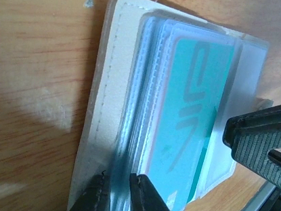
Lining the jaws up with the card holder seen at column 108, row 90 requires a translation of 0 centimetres to the left and 4 centimetres up.
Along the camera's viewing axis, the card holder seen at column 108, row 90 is 8 centimetres out.
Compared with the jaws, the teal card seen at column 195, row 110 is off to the right.
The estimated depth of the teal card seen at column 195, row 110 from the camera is 11 centimetres.
